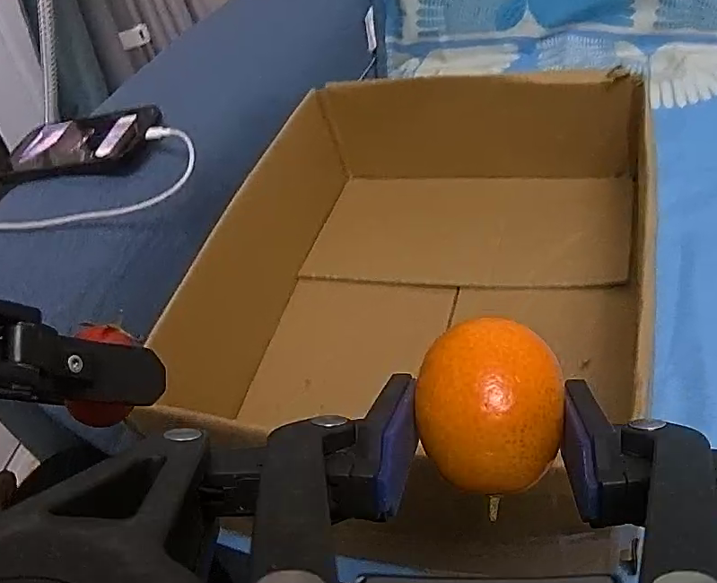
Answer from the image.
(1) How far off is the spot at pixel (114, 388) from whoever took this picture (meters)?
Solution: The camera is 0.191 m from the spot at pixel (114, 388).
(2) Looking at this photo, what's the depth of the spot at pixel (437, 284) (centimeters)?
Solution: Around 50.9 cm.
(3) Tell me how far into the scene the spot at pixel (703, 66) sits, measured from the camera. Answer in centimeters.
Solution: I'd estimate 63.8 cm.
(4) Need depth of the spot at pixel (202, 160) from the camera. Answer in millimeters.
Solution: It's 554 mm away.
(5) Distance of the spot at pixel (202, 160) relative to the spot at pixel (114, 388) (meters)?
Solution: approx 0.393 m
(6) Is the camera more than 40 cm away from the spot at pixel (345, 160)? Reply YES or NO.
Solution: YES
